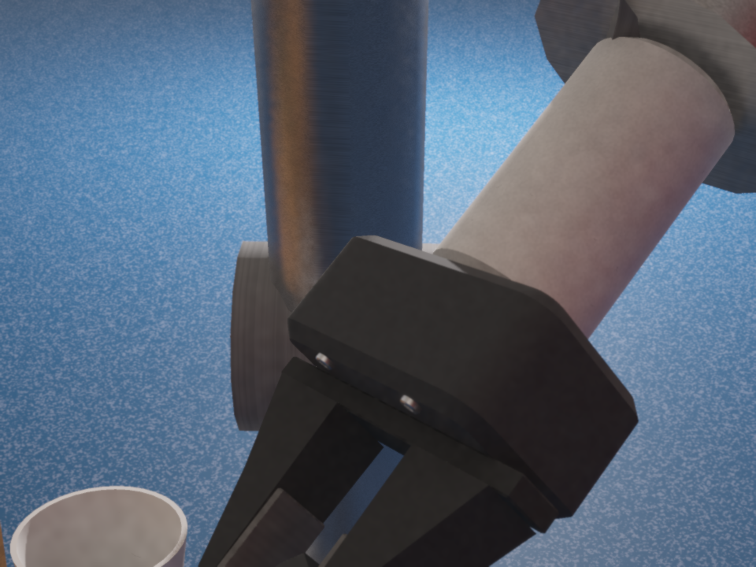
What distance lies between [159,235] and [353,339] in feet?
3.400

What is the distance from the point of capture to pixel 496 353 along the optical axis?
0.803ft

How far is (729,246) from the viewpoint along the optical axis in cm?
125.7

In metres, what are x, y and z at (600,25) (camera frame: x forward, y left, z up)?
(0.302, -0.056, 0.065)

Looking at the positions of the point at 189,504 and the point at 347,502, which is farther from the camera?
the point at 189,504

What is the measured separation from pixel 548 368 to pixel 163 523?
0.449 m

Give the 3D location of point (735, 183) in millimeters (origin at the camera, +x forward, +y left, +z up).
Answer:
(323, -96, 27)

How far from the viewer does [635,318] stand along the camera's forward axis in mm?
1097

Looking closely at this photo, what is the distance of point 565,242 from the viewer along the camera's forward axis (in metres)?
0.273

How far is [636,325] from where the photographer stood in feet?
3.555

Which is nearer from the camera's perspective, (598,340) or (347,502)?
(347,502)

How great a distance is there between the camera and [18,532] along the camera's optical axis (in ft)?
2.048

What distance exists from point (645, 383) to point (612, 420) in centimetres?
74.1

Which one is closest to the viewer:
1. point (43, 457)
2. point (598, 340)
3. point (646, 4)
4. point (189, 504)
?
point (646, 4)

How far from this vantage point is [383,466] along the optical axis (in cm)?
65.9

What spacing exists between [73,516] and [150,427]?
0.260m

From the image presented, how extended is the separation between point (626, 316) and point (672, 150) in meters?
0.837

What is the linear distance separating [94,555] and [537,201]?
471 millimetres

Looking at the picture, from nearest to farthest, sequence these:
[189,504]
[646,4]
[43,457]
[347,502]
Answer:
[646,4] → [347,502] → [189,504] → [43,457]

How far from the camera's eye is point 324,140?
54.4 cm

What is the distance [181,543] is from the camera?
616mm

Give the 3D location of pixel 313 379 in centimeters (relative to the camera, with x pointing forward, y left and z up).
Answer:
(30.1, 1.6, -2.4)

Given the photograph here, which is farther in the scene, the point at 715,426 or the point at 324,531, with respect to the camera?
the point at 715,426
